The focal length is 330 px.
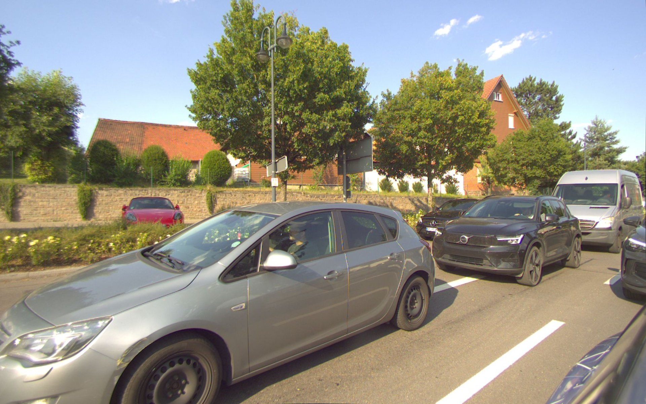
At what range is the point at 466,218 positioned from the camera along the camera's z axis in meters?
6.75

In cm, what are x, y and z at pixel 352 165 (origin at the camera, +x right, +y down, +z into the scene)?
(153, -144, 1525)

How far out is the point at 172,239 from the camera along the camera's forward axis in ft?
11.4

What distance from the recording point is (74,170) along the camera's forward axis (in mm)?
19467

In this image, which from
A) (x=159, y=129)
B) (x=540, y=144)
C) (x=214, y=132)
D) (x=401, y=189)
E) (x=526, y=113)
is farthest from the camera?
(x=159, y=129)

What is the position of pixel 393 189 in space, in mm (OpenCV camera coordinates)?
(6898, -766, 30962)

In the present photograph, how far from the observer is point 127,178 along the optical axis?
20.6 meters

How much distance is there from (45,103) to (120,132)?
2116cm

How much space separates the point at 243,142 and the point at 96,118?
35.1 m

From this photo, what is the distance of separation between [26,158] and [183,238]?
21431 mm

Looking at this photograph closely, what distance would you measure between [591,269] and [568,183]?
560cm

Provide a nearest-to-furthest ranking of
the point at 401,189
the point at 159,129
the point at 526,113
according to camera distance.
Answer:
1. the point at 401,189
2. the point at 526,113
3. the point at 159,129

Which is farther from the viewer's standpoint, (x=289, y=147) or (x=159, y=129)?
(x=159, y=129)

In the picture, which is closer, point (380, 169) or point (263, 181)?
point (380, 169)

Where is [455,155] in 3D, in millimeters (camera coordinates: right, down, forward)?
(7549, -2297, 18485)

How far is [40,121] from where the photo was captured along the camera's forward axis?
54.8 ft

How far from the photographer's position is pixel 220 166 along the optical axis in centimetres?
2243

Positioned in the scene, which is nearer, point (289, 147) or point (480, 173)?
point (289, 147)

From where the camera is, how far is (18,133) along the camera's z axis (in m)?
16.0

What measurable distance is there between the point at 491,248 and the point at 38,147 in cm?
2211

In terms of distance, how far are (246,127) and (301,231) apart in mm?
9867

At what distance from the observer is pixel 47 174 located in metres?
19.1

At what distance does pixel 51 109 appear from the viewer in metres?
19.3
